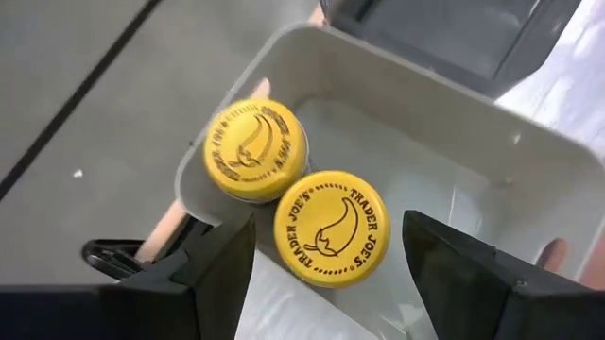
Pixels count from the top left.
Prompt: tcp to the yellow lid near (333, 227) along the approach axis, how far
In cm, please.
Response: 1 cm.

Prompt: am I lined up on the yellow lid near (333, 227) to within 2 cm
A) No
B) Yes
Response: B

